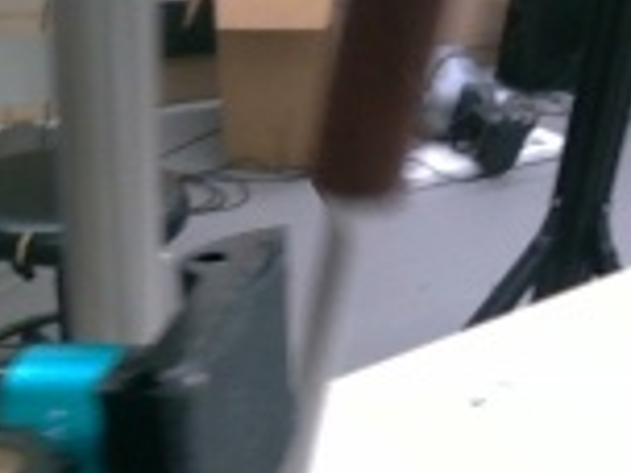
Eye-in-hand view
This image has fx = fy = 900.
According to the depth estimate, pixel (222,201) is 228 centimetres from the camera.
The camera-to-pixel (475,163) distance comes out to 256 centimetres.
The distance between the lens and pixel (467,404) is 56 centimetres.
